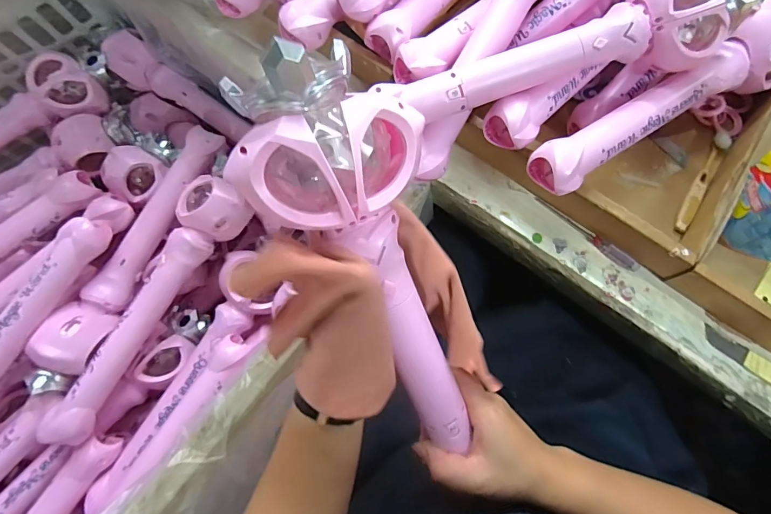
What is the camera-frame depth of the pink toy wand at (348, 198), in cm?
27.1
